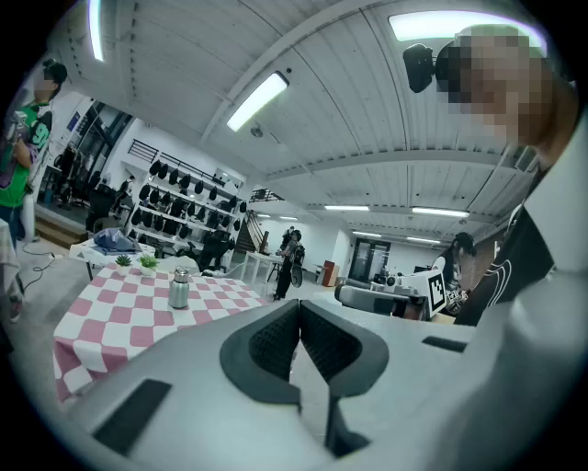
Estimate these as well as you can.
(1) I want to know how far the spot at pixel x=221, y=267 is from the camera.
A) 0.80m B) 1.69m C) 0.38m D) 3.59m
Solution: B
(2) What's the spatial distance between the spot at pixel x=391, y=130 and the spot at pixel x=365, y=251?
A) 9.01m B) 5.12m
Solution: B
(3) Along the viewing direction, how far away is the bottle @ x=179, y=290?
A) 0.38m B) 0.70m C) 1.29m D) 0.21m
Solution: A
